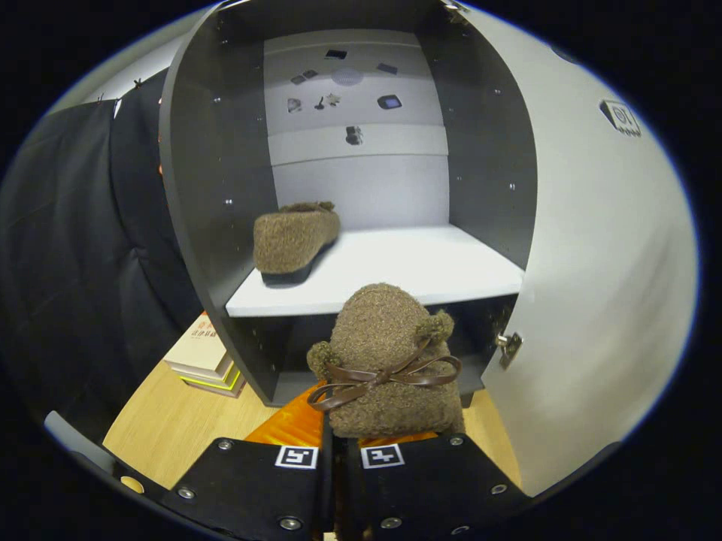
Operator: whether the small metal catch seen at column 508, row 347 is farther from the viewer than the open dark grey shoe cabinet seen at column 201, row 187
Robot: yes
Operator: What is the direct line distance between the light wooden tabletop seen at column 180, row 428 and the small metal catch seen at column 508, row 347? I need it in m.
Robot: Somewhere around 0.605 m.
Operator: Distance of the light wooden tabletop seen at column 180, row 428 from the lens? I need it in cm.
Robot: Roughly 29.4 cm from the viewpoint.
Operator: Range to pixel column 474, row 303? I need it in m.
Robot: It's roughly 0.381 m from the lens.
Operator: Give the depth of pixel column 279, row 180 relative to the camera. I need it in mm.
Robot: Roughly 428 mm.
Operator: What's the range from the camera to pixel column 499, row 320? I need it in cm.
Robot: Roughly 29.8 cm.
